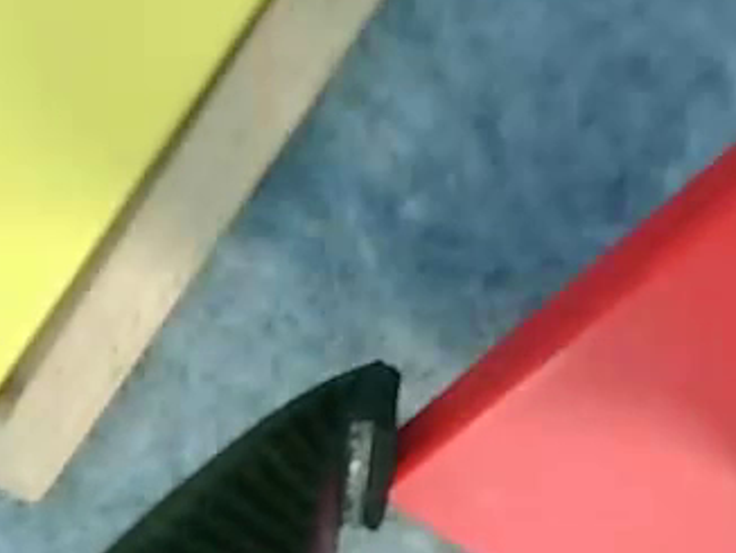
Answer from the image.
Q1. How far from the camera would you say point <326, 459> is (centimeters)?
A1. 10.5 cm

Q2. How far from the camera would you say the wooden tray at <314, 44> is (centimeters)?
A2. 11.3 cm

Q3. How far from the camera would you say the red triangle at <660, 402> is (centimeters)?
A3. 10.4 cm

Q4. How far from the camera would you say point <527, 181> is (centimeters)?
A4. 12.7 cm

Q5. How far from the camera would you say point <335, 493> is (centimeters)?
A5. 10.5 cm

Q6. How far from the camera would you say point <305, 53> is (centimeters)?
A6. 11.4 cm

